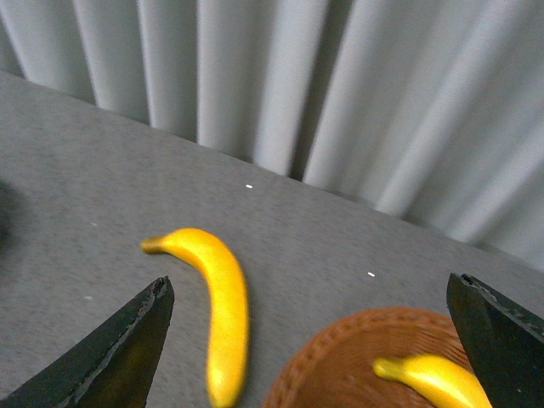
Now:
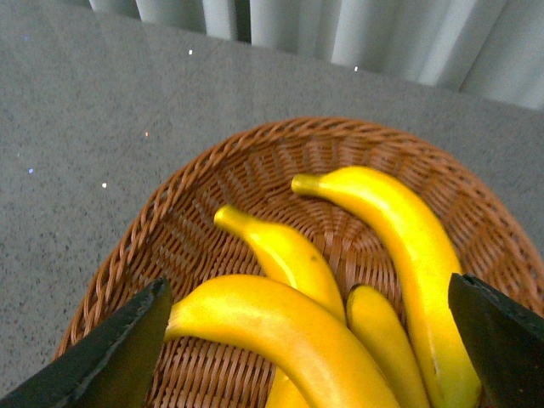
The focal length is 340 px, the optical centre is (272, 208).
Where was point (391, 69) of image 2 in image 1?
[427, 219]
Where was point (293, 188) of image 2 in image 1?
[378, 372]
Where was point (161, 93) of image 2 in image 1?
[226, 233]
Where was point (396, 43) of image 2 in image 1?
[434, 200]
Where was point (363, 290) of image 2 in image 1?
out of view
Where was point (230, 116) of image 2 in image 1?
[295, 265]
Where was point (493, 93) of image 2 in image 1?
[517, 254]
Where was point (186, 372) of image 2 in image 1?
out of view
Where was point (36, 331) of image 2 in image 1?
out of view
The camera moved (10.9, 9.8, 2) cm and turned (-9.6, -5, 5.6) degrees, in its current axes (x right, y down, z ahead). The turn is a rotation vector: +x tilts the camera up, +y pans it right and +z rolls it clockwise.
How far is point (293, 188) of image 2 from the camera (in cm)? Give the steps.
Same point in image 1: (378, 372)
Lens distortion: small
Without the rotation = (378, 372) rotated by (9.6, 5, -5.6) degrees = (416, 299)
Disparity in x = 416 − 293 = 123 px
Pixels from centre = 416 − 272 = 144 px
Depth = (focal length × move right − pixels from centre × move ahead) / disparity = (340 × 10.9 − 144 × 2) / 123 = (3706 − 288) / 123 = 3418 / 123 = 27.8 cm
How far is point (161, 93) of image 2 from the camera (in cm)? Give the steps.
Same point in image 1: (226, 233)
Lens distortion: small
Without the rotation = (226, 233) rotated by (9.6, 5, -5.6) degrees = (256, 179)
Disparity in x = 256 − 161 = 95 px
Pixels from centre = 256 − 272 = -16 px
Depth = (focal length × move right − pixels from centre × move ahead) / disparity = (340 × 10.9 − (-16) × 2) / 95 = (3706 − (-32)) / 95 = 3738 / 95 = 39.3 cm
